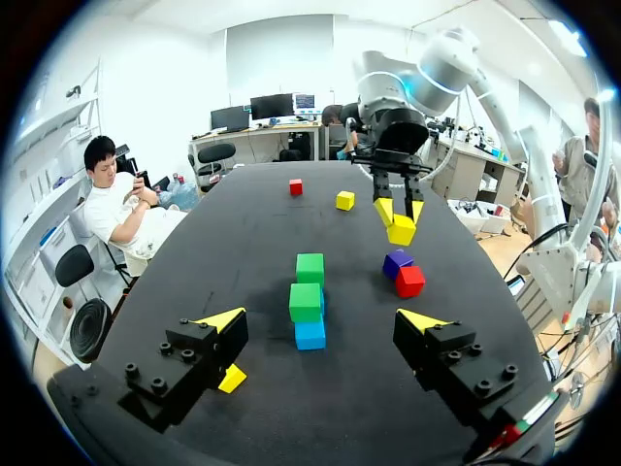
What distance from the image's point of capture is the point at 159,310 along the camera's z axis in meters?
0.223

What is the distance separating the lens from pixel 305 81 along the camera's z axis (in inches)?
97.10

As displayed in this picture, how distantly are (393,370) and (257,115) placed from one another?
3200 millimetres

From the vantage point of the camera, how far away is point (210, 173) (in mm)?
2030

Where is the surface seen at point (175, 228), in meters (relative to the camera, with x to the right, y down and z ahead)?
(-0.344, -0.020, 0.396)

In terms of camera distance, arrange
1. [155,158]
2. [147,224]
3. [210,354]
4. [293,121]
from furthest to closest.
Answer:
[293,121], [155,158], [147,224], [210,354]

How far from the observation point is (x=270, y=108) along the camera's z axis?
2.474m

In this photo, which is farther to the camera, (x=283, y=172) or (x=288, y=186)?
(x=283, y=172)

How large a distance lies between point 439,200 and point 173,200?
197.5cm

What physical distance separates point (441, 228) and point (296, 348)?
37.3cm

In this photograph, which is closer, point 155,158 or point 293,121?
point 155,158

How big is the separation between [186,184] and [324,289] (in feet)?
6.452

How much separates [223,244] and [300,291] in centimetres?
22.7

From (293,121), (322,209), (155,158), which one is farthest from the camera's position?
(293,121)

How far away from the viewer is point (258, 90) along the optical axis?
100.81 inches

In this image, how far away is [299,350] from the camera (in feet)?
0.658

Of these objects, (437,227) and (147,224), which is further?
(147,224)

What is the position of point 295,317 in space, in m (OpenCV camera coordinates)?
(-0.024, 0.080, 0.189)

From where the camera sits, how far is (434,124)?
66.00 inches

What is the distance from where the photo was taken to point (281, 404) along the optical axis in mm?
149

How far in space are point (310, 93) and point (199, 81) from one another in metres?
1.782

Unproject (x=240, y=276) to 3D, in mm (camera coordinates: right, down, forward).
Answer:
(-121, 59, 289)

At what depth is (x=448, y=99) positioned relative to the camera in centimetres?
23.8
